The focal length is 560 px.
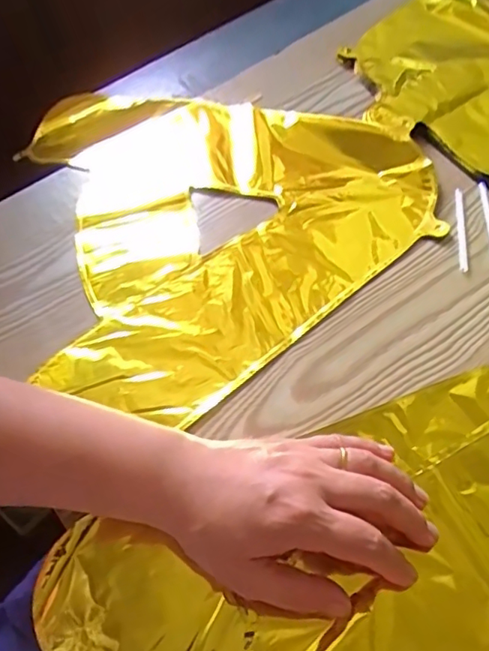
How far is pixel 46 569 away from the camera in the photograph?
11.69 inches

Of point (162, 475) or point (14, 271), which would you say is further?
point (14, 271)

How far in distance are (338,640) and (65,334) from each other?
0.274 meters

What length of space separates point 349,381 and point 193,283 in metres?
0.140

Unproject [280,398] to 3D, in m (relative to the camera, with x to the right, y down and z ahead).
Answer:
(0.023, 0.049, 0.364)

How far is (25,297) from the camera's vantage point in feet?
1.403

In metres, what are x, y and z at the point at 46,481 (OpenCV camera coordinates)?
(-0.104, 0.082, 0.282)

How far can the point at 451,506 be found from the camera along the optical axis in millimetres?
317

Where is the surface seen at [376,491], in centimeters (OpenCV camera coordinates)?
(6.9, 8.8, 28.4)

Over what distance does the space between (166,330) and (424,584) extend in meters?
0.236

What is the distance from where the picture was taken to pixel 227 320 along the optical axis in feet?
1.333

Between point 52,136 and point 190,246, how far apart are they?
223 millimetres

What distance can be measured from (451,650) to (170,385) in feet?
0.750

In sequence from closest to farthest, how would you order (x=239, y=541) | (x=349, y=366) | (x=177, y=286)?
(x=239, y=541)
(x=349, y=366)
(x=177, y=286)

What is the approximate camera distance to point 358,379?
0.372m

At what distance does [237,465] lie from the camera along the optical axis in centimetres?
29.1

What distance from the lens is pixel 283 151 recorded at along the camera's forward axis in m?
0.510

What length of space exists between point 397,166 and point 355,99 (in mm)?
102

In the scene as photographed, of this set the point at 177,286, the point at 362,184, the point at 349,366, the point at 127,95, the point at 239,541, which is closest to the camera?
the point at 239,541

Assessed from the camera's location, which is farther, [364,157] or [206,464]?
[364,157]

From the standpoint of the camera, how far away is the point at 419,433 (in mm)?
344

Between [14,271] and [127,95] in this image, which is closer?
[14,271]

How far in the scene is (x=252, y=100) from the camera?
1.819 feet
